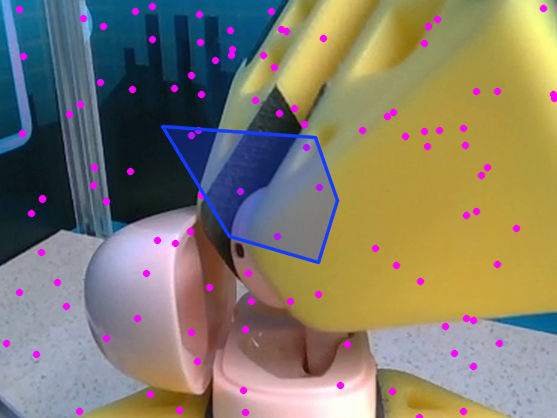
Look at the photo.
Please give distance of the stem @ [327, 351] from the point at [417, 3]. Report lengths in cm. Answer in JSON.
{"answer_cm": 4.2}
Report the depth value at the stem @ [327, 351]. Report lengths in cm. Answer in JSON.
{"answer_cm": 7.2}
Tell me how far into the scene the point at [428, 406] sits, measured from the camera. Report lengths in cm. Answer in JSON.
{"answer_cm": 7.6}
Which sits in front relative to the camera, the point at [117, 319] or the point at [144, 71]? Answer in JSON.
{"answer": "point at [117, 319]"}
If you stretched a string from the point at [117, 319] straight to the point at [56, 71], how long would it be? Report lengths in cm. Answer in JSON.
{"answer_cm": 79.4}
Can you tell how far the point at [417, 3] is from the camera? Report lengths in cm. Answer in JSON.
{"answer_cm": 6.1}
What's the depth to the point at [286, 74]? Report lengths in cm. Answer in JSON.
{"answer_cm": 8.1}
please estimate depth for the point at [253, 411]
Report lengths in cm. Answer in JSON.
{"answer_cm": 6.4}
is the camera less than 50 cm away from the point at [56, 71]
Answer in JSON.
{"answer": false}
